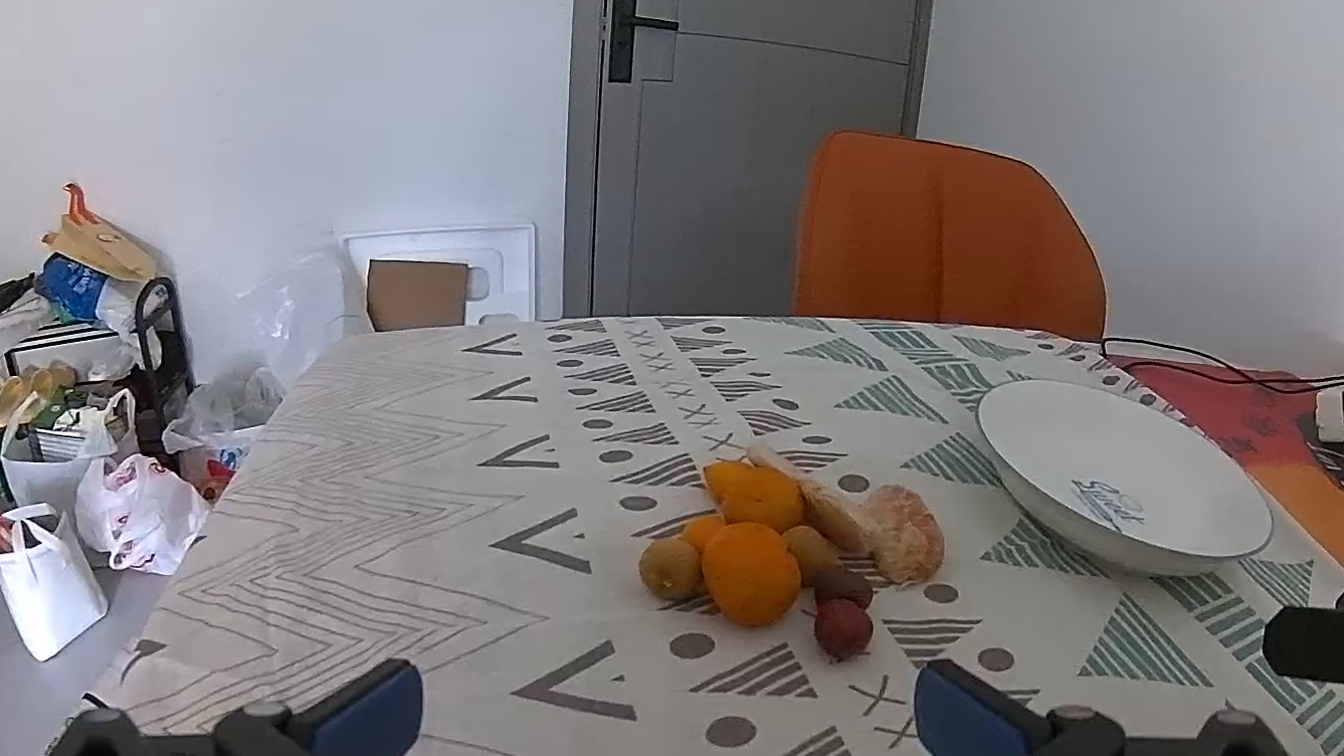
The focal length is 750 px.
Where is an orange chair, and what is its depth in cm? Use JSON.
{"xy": [948, 240], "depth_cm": 90.9}
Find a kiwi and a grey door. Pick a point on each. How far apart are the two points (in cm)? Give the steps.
Kiwi: pixel (668, 567), depth ≈ 31.1 cm
Grey door: pixel (752, 59), depth ≈ 155.3 cm
Difference in the image plane ≈ 106.2 cm
Depth difference = 155.3 - 31.1 = 124.2 cm
Distance = √(difference in the image plane² + depth difference²) = √(106.2² + 124.2²) = 163.4 cm
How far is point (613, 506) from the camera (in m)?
0.37
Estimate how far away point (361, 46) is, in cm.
135.4
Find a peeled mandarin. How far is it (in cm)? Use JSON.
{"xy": [905, 534], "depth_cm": 35.2}
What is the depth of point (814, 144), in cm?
169.1
